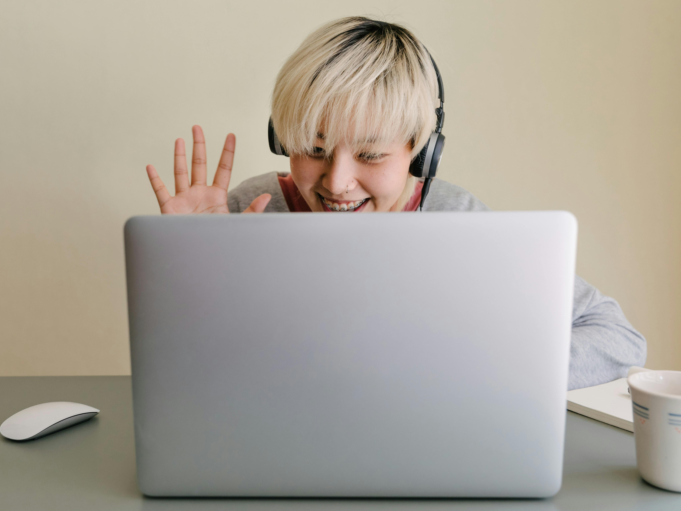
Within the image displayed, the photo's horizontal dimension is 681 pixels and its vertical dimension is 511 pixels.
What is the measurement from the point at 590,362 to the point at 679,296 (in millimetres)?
1574

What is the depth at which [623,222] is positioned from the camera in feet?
6.43

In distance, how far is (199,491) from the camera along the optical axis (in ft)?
1.39

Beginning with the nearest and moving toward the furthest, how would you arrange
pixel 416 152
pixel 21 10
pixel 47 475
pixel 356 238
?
pixel 356 238 → pixel 47 475 → pixel 416 152 → pixel 21 10

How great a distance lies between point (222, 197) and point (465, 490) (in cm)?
82

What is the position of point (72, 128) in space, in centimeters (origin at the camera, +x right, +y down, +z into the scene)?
(-92, -44, 170)

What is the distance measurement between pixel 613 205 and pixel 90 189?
1937mm

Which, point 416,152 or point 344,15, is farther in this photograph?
point 344,15

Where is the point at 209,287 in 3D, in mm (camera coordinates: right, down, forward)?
(-106, 26, 404)

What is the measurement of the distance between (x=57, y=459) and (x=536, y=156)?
1.82 metres

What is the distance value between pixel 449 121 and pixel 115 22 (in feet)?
3.99

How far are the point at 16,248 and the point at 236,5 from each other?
114 cm

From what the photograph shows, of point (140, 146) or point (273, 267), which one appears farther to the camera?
point (140, 146)

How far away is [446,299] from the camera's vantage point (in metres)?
0.41

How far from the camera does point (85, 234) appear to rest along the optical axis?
1.74 metres

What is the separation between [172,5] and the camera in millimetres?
1698

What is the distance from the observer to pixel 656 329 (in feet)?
6.60

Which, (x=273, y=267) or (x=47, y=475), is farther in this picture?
(x=47, y=475)

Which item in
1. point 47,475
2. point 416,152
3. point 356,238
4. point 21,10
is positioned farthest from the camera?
point 21,10

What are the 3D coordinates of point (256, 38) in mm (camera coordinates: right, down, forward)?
(-294, -764, 1755)

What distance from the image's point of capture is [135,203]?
1742mm

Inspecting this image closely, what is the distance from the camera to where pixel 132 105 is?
1713 mm

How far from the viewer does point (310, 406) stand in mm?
413
